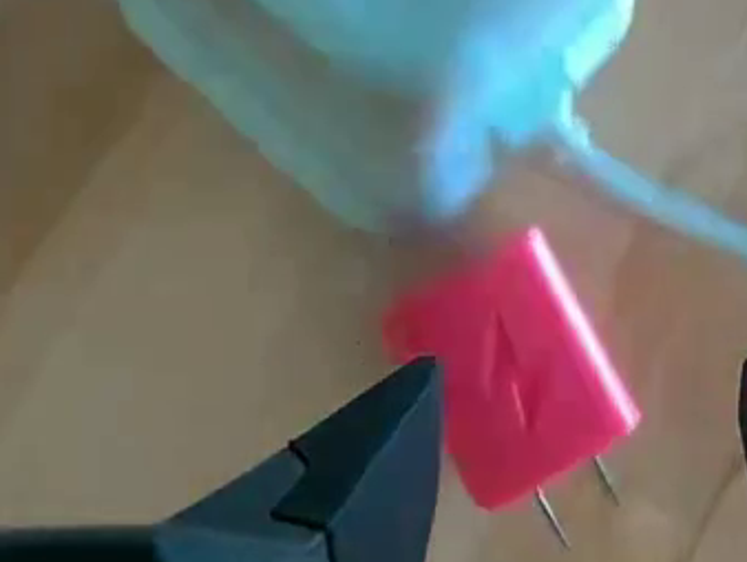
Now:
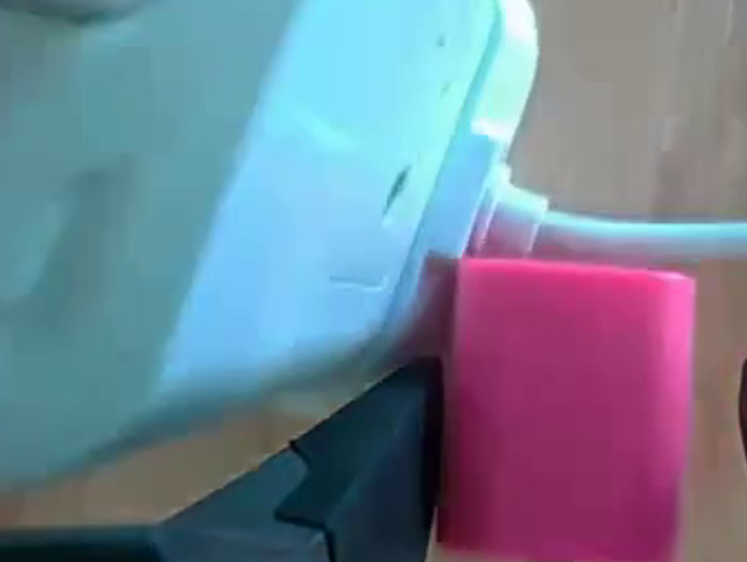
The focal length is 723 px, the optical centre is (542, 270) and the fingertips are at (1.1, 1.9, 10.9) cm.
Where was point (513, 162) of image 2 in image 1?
[579, 99]
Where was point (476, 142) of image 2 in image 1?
[558, 63]
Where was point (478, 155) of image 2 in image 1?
[555, 73]
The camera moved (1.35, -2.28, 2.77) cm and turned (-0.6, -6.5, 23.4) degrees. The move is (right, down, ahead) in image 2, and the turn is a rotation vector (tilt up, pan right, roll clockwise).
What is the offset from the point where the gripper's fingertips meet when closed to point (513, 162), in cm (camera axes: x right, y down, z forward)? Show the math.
In image 1: (579, 99)
Lens distortion: small
Without the rotation = (579, 99) rotated by (0.6, 6.5, -23.4) degrees = (586, 73)
Shift in y = 73 - 162 = -89 px
Pixels from centre = 73 - 270 = -197 px
Depth = (focal length * move down - pixels from centre * move ahead) / shift = (723 * (-2.28) - (-197) * 2.77) / (-89) = (-1648.44 - (-545.69)) / (-89) = -1102.75 / (-89) = 12.4 cm
Right of the camera = (x - centre x) * depth / focal length = (513 - 542) * 12.4 / 723 = -0.5 cm
Down from the camera = (y - centre y) * depth / focal length = (162 - 270) * 12.4 / 723 = -1.9 cm
Offset = (right, down, depth) - fingertips = (-0.5, -1.9, 12.4) - (1.1, 1.9, 10.9) = (-1.6, -3.8, 1.5) cm
Would closing now pinch that exact spot? no
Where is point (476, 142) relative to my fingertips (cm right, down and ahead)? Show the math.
In image 1: (558, 63)
Lens distortion: small
Without the rotation = (558, 63) rotated by (0.6, 6.5, -23.4) degrees = (553, 49)
Shift in y = 49 - 142 = -93 px
Pixels from centre = 49 - 270 = -221 px
Depth = (focal length * move down - pixels from centre * move ahead) / shift = (723 * (-2.28) - (-221) * 2.77) / (-93) = (-1648.44 - (-612.17)) / (-93) = -1036.27 / (-93) = 11.1 cm
Right of the camera = (x - centre x) * depth / focal length = (476 - 542) * 11.1 / 723 = -1.0 cm
Down from the camera = (y - centre y) * depth / focal length = (142 - 270) * 11.1 / 723 = -2.0 cm
Offset = (right, down, depth) - fingertips = (-1.0, -2.0, 11.1) - (1.1, 1.9, 10.9) = (-2.1, -3.9, 0.2) cm
Would closing now pinch that exact spot? no
